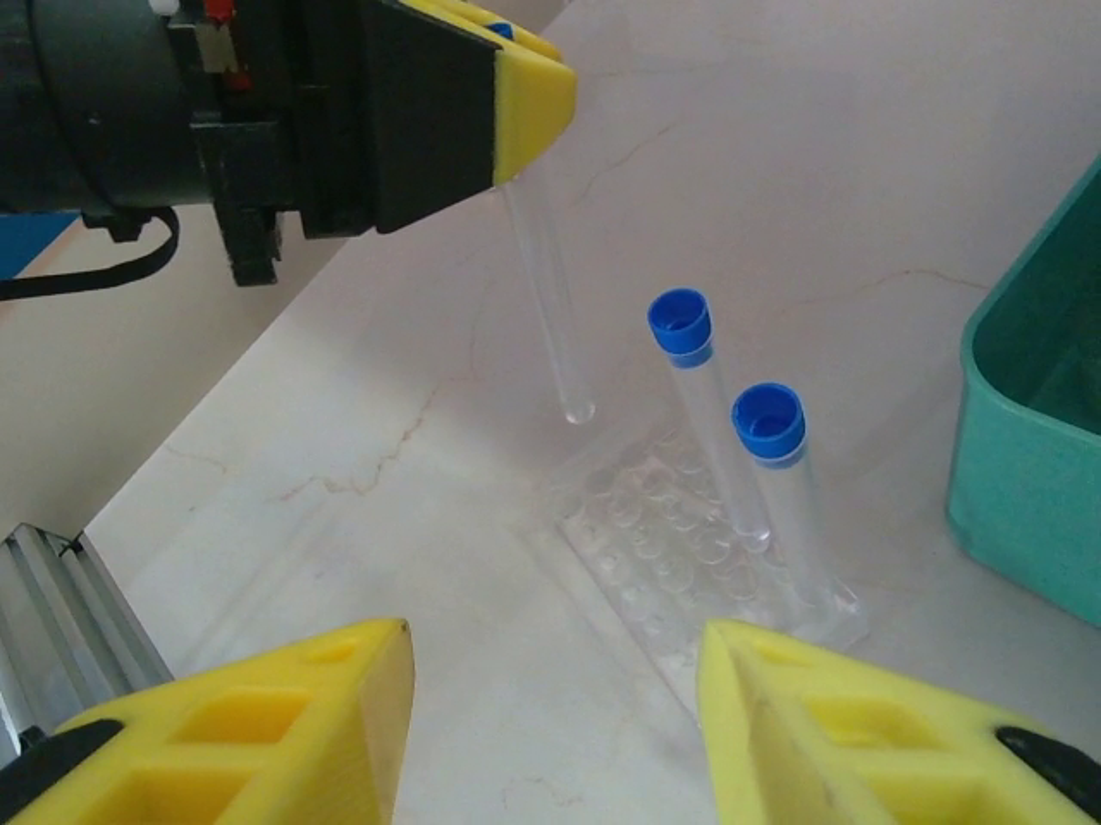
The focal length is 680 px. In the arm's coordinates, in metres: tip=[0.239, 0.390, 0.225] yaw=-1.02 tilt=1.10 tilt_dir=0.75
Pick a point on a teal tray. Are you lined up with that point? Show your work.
Teal tray: at (1026, 464)
Spot straight below the gripper: (755, 791)
Error right in the picture ≈ 0.098 m
Error up in the picture ≈ 0.069 m
Picture right, in the arm's axes = (cos(yaw), sin(yaw)) = (cos(-1.02), sin(-1.02)) = (0.523, -0.852)
Picture up, in the arm's axes = (-sin(yaw), cos(yaw)) = (0.852, 0.523)
Move = error right × picture right + error up × picture up = 0.098 × (0.523, -0.852) + 0.069 × (0.852, 0.523) = (0.110, -0.047) m
New position = tip + move = (0.239, 0.390) + (0.110, -0.047) = (0.349, 0.343) m
Distance to move = √(0.110² + (-0.047)²) = 0.120 m
Lined up (within 0.02 m)? 0.120 ≥ 0.02, so no
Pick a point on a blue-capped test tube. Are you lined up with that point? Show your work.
Blue-capped test tube: at (678, 313)
Spot straight below the gripper: (755, 791)
Error right in the picture ≈ 0.017 m (measured parallel to the ground, though from here the point appears left of the landing spot)
Error up in the picture ≈ 0.100 m
Picture right, in the arm's axes = (cos(yaw), sin(yaw)) = (cos(-1.02), sin(-1.02)) = (0.523, -0.852)
Picture up, in the arm's axes = (-sin(yaw), cos(yaw)) = (0.852, 0.523)
Move = error right × picture right + error up × picture up = 0.017 × (0.523, -0.852) + 0.100 × (0.852, 0.523) = (0.094, 0.038) m
New position = tip + move = (0.239, 0.390) + (0.094, 0.038) = (0.333, 0.428) m
Distance to move = √(0.094² + 0.038²) = 0.101 m
Lined up (within 0.02 m)? 0.101 ≥ 0.02, so no
